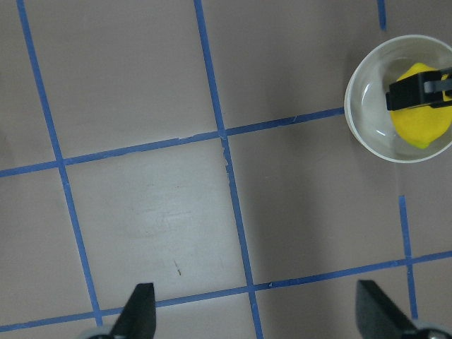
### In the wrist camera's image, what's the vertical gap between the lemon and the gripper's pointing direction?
Moving 9 cm up aligns it.

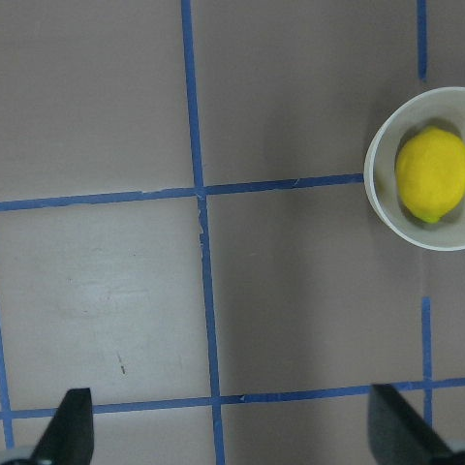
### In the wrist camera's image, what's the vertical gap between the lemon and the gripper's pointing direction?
Moving 10 cm up aligns it.

